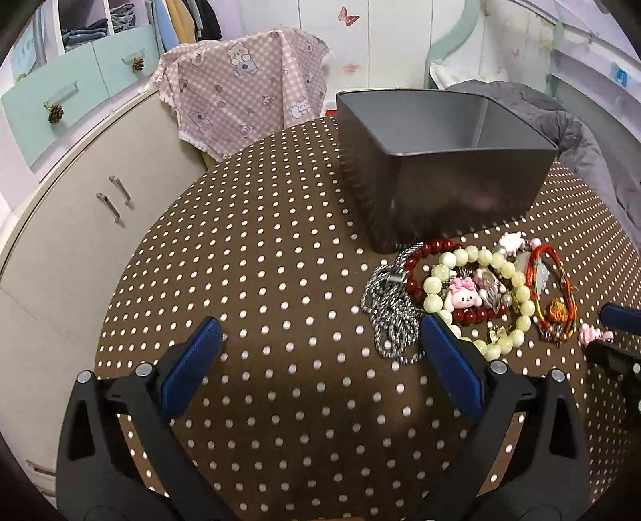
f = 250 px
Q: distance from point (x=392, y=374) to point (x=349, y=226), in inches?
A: 3.8 inches
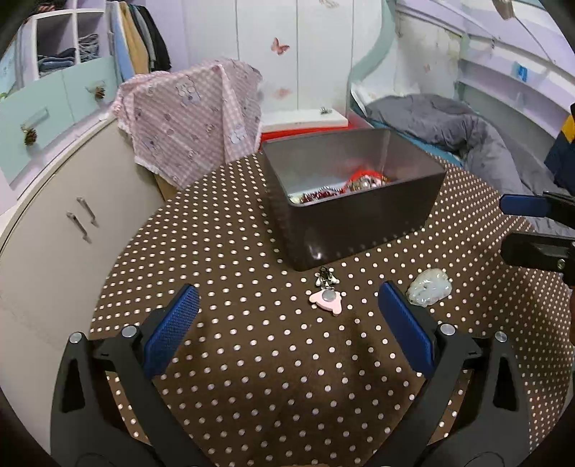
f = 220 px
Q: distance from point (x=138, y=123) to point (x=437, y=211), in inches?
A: 39.8 inches
